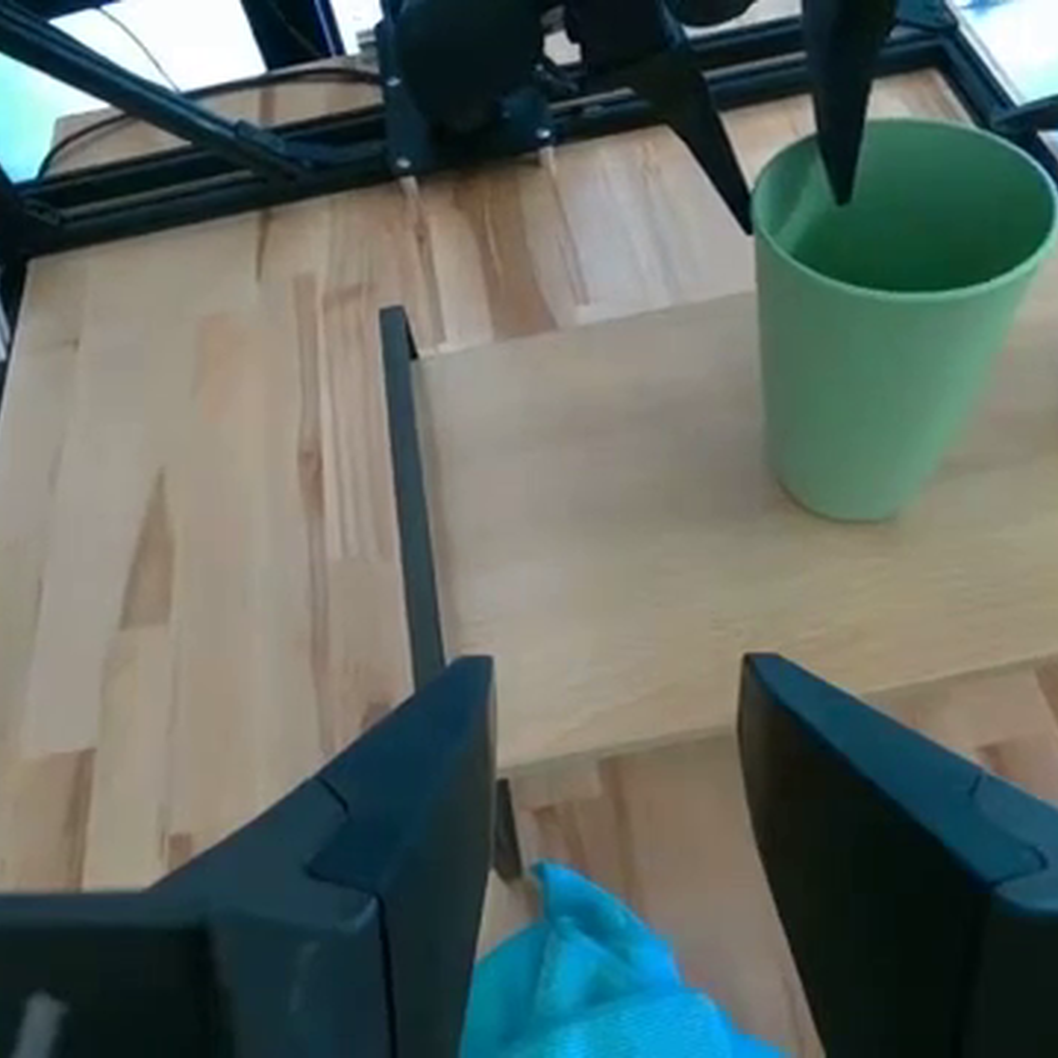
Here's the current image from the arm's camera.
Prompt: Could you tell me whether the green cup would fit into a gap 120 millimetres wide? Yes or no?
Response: Yes.

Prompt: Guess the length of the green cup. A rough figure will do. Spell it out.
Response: One hundred thirty-two millimetres.

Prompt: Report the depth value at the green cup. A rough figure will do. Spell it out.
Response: Two hundred eighty-two millimetres.

